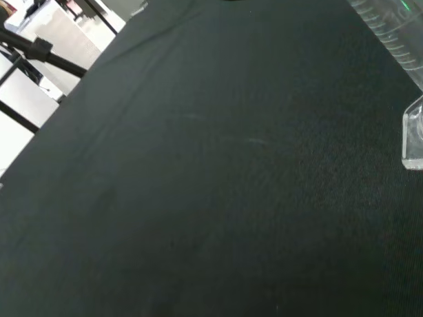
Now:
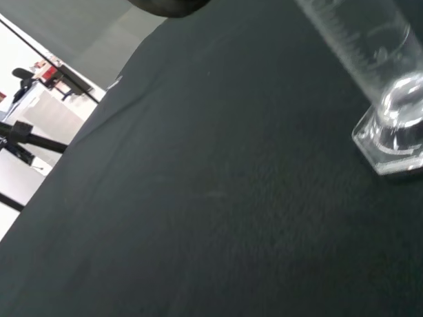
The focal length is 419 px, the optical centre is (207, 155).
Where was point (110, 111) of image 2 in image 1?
[135, 40]
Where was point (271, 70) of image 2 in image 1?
[326, 16]
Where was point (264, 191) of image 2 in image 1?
[312, 144]
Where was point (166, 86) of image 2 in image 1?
[200, 20]
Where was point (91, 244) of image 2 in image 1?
[115, 173]
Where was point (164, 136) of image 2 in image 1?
[197, 73]
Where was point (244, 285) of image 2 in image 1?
[286, 235]
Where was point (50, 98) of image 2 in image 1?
[63, 18]
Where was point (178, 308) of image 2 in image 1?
[212, 247]
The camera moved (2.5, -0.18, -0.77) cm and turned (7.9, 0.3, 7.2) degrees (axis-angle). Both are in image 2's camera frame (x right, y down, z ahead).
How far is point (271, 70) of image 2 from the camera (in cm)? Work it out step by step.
Match in image 1: (326, 16)
Lens distortion: small
Corrected for the turn = (326, 16) rotated by (-7.9, -0.3, -7.2) degrees = (305, 65)
Disparity in x = 305 - 271 = 34 px
Pixels from centre = 305 - 207 = 98 px
Depth = (focal length × move right - pixels from centre × move ahead) / disparity = (419 × 2.5 - 98 × (-0.77)) / 34 = (1047.5 - (-75.46)) / 34 = 1122.96 / 34 = 33.0 cm
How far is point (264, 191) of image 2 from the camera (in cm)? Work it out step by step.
Match in image 1: (312, 144)
Lens distortion: small
Corrected for the turn = (312, 144) rotated by (-7.9, -0.3, -7.2) degrees = (311, 189)
Disparity in x = 311 - 264 = 47 px
Pixels from centre = 311 - 207 = 104 px
Depth = (focal length × move right - pixels from centre × move ahead) / disparity = (419 × 2.5 - 104 × (-0.77)) / 47 = (1047.5 - (-80.08)) / 47 = 1127.58 / 47 = 24.0 cm
